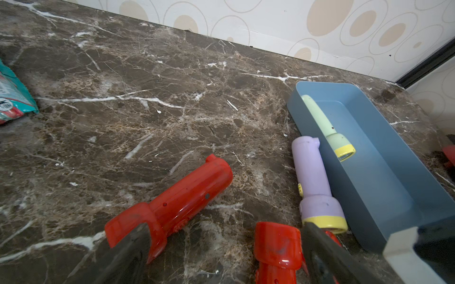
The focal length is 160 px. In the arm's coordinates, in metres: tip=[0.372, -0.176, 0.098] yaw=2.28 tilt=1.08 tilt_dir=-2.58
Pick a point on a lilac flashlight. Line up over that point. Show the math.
Lilac flashlight: at (313, 176)
Going straight down, the gripper lands at: (202, 242)
Gap right in the picture: about 0.133 m
Gap up in the picture: about 0.069 m
Picture right, in the arm's axes = (cos(yaw), sin(yaw)) = (cos(2.28), sin(2.28)) = (-0.651, 0.759)
Picture up, in the arm's axes = (-sin(yaw), cos(yaw)) = (-0.759, -0.651)
Move = gap right * picture right + gap up * picture up = 0.133 * (-0.651, 0.759) + 0.069 * (-0.759, -0.651) = (-0.139, 0.056) m
New position = tip + move = (0.372, -0.176) + (-0.139, 0.056) = (0.233, -0.120) m
Distance to move = sqrt((-0.139)^2 + 0.056^2) = 0.150 m
Lined up already (within 0.02 m)? 0.150 >= 0.02, so no
